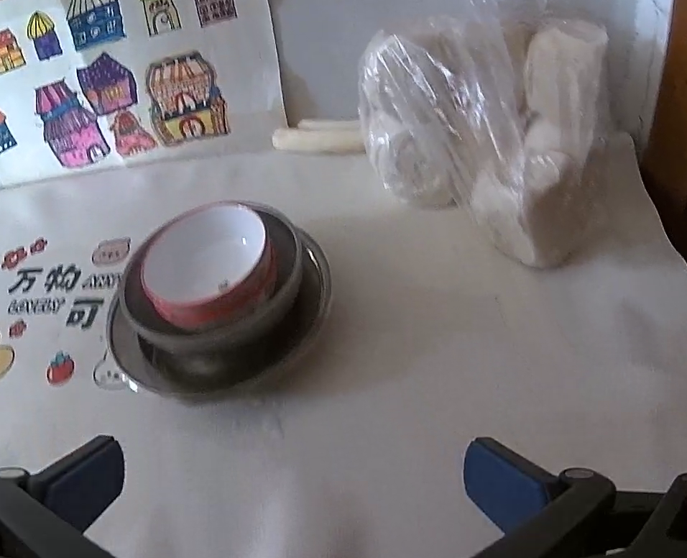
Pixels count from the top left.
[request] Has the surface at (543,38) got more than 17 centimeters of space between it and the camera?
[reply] Yes
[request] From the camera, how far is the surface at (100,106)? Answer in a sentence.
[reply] Seen from the camera, the surface at (100,106) lies at a depth of 49.7 centimeters.
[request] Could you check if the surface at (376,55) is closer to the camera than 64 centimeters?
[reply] Yes
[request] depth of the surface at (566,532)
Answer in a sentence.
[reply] Seen from the camera, the surface at (566,532) lies at a depth of 6.7 centimeters.
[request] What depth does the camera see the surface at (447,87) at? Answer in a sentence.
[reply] The surface at (447,87) appears at a camera distance of 35.2 centimeters.
